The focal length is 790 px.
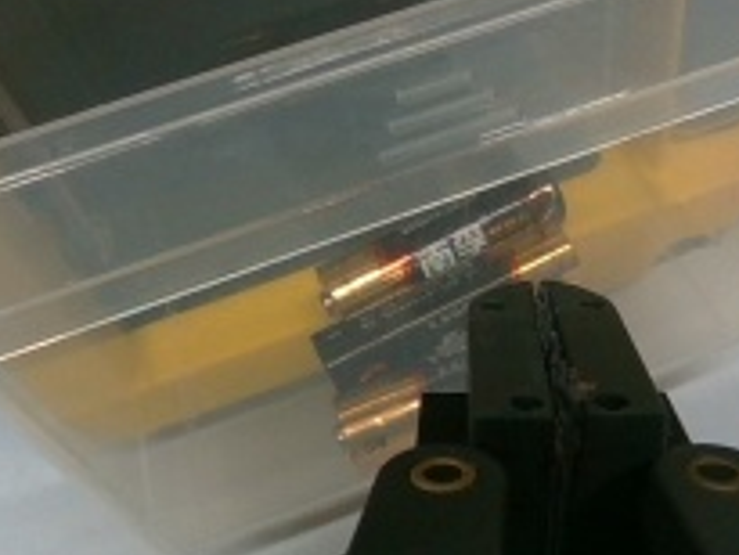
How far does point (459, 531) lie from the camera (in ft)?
0.20

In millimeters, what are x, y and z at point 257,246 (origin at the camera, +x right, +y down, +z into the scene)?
(-12, -3, 87)

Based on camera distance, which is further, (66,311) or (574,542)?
(66,311)

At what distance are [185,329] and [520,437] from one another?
0.06 m

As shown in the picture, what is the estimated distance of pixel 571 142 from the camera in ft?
0.32

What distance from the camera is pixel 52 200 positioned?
0.08 meters

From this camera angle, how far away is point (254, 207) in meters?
0.09

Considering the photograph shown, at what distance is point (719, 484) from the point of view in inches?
2.51

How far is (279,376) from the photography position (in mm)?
113

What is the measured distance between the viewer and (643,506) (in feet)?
0.22

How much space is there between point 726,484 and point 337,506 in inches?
4.03

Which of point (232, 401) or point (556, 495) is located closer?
point (556, 495)

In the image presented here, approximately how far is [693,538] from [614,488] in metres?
0.01

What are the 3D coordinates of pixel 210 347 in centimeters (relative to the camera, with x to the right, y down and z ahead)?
(-2.3, 1.0, 11.7)

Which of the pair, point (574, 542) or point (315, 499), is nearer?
point (574, 542)

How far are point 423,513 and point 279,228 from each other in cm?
3.6

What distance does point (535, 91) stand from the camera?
0.302 feet
